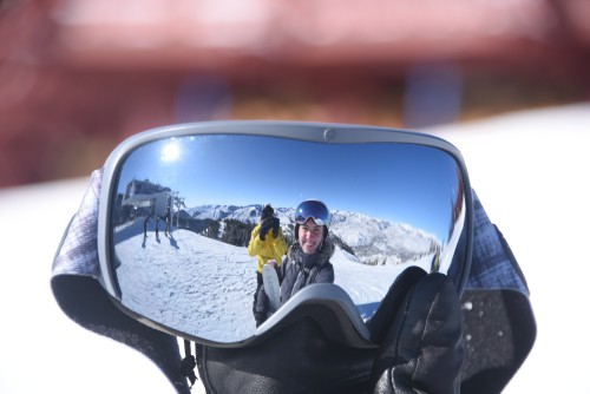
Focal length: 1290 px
From the camera, how far is point (x=227, y=105)? Give it in cm.
Estimated at 77.0 centimeters.
From the camera, how far is the mirrored goggle lens near (x=220, y=217)? Give it in cm.
Estimated at 59.8 centimeters.
From the camera, how far is point (x=380, y=136)? Give it in cm.
Estimated at 60.7 centimeters.
